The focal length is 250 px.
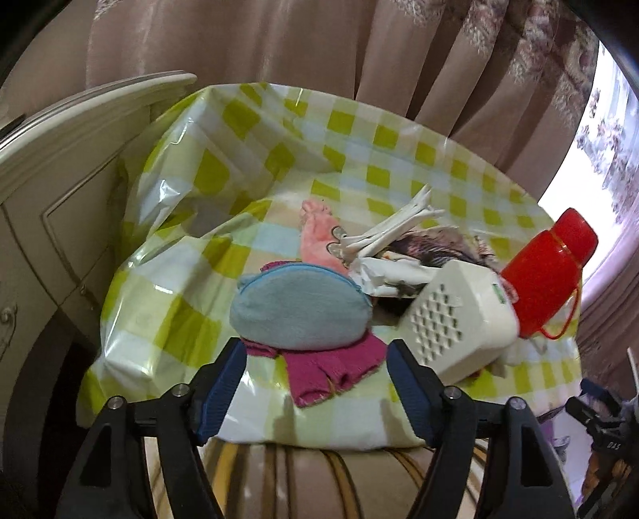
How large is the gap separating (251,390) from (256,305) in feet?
0.24

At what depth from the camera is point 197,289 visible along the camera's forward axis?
0.22m

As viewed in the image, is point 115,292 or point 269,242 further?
point 269,242

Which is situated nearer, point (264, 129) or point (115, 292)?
point (115, 292)

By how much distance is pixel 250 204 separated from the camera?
14.06 inches

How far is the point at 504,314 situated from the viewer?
0.15m

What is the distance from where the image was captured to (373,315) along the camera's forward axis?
0.890ft

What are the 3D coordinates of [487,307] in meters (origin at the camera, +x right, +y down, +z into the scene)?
(0.128, 0.024, 0.150)

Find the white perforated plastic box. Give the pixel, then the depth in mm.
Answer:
[459, 321], 166 mm

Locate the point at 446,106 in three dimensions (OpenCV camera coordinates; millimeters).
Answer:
(323, -416, 439)

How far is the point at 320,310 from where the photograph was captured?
0.631ft

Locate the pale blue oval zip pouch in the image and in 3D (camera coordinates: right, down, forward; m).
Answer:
[300,308], at (-0.011, 0.025, 0.189)

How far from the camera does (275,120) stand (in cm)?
36.1

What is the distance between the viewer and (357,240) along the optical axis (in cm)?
27.5

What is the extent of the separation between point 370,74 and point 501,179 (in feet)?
1.56

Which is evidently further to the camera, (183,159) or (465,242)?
(465,242)

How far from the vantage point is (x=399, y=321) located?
0.26 metres

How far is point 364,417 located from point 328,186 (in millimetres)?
400

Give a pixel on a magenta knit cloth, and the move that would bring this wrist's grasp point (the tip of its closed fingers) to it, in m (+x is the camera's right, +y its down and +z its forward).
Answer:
[334,369], offset (0.016, 0.046, 0.069)

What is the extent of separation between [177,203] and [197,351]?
0.504 feet
